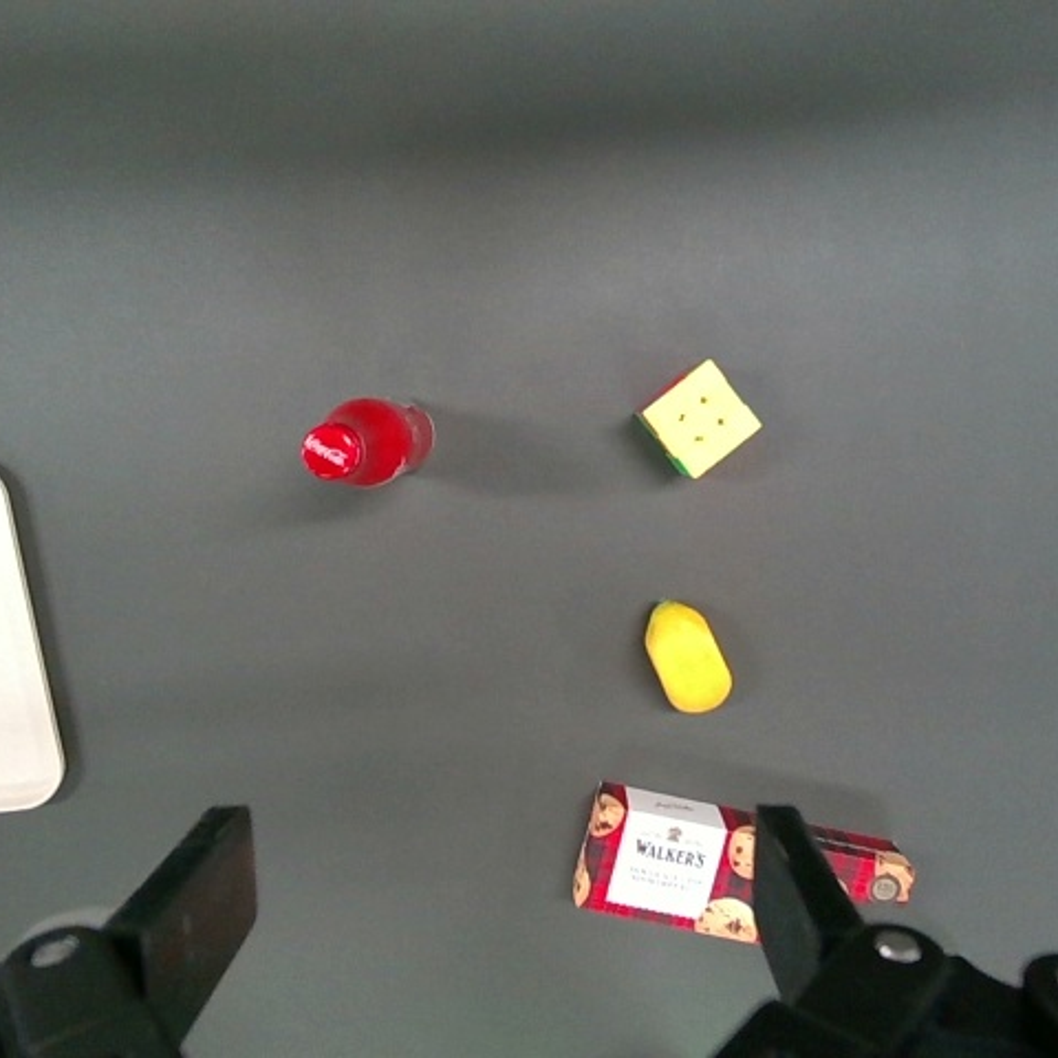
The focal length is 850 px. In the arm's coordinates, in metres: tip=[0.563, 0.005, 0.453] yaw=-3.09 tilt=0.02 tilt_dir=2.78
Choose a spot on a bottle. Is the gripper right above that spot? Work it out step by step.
Bottle: at (373, 439)
Going straight down, the gripper lands at: (527, 517)
Gap right in the picture ≈ -0.080 m
Gap up in the picture ≈ 0.062 m
Picture right, in the arm's axes = (cos(yaw), sin(yaw)) = (cos(-3.09), sin(-3.09)) = (-0.999, -0.052)
Picture up, in the arm's axes = (-sin(yaw), cos(yaw)) = (0.052, -0.999)
Move = gap right × picture right + gap up × picture up = -0.080 × (-0.999, -0.052) + 0.062 × (0.052, -0.999) = (0.083, -0.058) m
New position = tip + move = (0.563, 0.005) + (0.083, -0.058) = (0.646, -0.053) m
Length of the move = √(0.083² + (-0.058)²) = 0.101 m
Lined up (within 0.02 m)? 0.101 ≥ 0.02, so no
